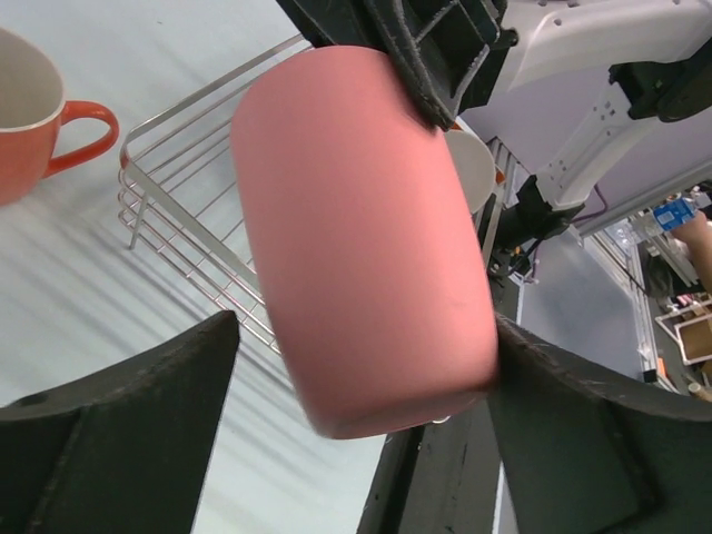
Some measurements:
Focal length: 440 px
Check whether the distance from the camera to the surface at (412, 436) is below 38 in.
(A) Yes (B) No
A
What's the depth of the surface at (411, 316) in this frame?
(A) 32.6 in (B) 16.4 in (C) 8.3 in (D) 4.2 in
D
What's the difference between how far the surface at (86, 277) is and how far the surface at (309, 343) is from the camera?
(A) 5.0 in (B) 14.2 in (C) 8.4 in
C
How far away from the viewer does the surface at (470, 512) sit?
(A) 36.9 in (B) 17.7 in
B
Report the depth value at the surface at (406, 445).
(A) 29.3 in (B) 17.5 in
B
Can you tell how far the surface at (551, 235) is from the camera?
(A) 55.2 in (B) 26.0 in (C) 80.5 in (D) 37.9 in
B
